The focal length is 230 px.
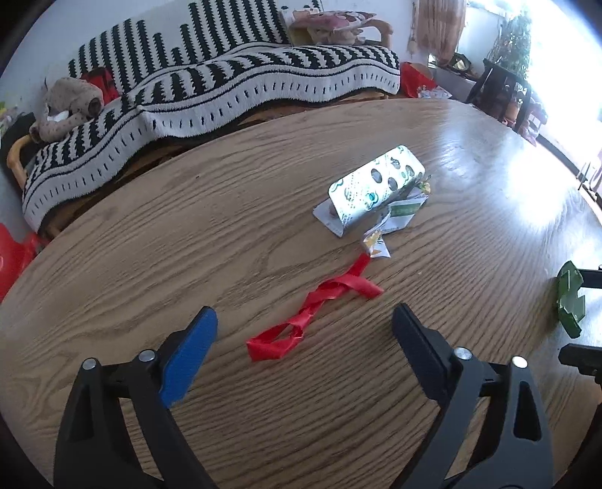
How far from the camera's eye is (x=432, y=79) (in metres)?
1.504

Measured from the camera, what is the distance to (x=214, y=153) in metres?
0.230

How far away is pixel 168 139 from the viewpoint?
1.782ft

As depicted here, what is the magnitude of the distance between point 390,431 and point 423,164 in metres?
0.228

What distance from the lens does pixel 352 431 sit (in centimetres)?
8.2

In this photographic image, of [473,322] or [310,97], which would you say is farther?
[310,97]

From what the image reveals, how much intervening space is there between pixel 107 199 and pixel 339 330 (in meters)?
0.288

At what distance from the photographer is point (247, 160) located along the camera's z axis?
214mm

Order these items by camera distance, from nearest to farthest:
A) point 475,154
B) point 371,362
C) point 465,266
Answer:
point 371,362, point 465,266, point 475,154

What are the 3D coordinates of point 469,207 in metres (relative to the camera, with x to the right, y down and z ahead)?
(0.150, -0.033, 0.166)

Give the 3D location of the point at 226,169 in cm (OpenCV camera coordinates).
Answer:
(-7.3, -7.3, 20.8)

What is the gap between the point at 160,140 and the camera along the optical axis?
0.536m

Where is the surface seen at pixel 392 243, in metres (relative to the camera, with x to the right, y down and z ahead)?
(0.061, -0.001, 0.147)

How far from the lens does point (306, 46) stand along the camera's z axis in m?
0.687

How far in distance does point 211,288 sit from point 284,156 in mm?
145

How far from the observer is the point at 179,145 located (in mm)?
578

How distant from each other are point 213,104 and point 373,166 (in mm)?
631

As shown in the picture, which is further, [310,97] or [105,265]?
[310,97]

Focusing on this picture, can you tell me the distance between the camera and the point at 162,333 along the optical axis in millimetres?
115

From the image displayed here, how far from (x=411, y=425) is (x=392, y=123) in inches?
12.52

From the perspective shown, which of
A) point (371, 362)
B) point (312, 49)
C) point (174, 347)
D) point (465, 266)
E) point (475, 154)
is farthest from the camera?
point (312, 49)

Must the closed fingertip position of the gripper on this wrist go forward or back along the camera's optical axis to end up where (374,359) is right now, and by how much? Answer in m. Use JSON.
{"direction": "back", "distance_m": 0.026}

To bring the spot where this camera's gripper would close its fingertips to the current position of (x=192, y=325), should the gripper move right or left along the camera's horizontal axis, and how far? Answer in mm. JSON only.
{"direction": "left", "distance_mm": 48}

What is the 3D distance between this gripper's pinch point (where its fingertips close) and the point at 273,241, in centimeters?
4.7

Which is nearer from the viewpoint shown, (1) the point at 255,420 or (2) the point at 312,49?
(1) the point at 255,420

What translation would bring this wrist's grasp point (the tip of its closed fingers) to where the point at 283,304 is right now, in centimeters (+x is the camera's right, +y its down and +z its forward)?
(-1.0, -0.1, -0.5)

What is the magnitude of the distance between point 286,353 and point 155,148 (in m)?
0.697
